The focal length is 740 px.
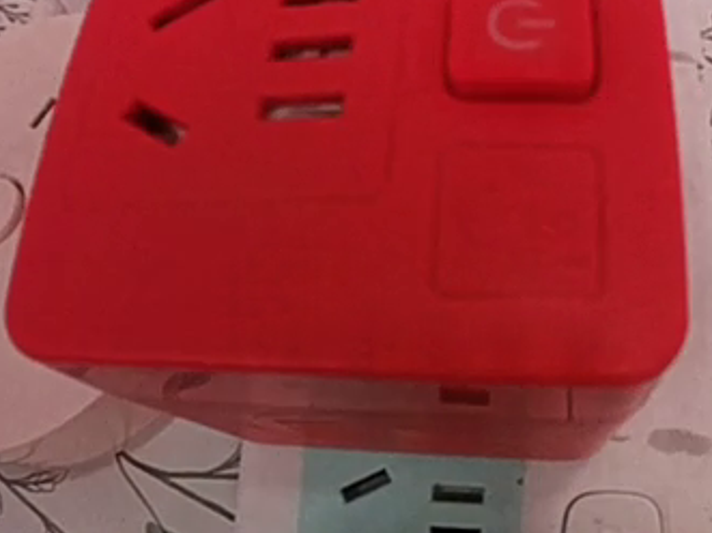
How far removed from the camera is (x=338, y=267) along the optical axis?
0.055m

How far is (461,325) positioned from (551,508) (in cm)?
6.1

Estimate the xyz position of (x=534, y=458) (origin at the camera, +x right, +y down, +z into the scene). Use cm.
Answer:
(2.5, 2.7, 9.7)

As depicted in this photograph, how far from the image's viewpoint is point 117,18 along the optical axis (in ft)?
0.226

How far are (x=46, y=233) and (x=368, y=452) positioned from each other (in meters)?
0.062

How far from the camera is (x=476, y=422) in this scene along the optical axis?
0.227ft

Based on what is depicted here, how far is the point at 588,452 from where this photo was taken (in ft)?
0.303

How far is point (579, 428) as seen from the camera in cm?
7.1

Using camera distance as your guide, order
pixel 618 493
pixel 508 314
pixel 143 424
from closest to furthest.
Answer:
1. pixel 508 314
2. pixel 618 493
3. pixel 143 424

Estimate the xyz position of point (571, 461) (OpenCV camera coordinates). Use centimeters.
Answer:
(3.1, 2.8, 9.9)

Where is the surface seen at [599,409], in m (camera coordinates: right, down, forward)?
(0.020, 0.012, 0.058)

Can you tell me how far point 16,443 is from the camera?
124 mm

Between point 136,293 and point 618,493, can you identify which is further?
point 618,493

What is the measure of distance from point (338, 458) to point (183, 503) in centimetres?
5.1

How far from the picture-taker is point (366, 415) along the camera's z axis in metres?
0.071

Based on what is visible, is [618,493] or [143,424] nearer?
[618,493]

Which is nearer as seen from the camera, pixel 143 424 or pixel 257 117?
pixel 257 117

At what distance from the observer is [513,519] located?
0.100 metres

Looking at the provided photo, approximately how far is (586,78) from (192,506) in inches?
4.75

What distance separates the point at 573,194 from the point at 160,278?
0.109ft

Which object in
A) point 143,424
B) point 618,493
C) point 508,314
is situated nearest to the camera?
point 508,314

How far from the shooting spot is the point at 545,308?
5.1cm
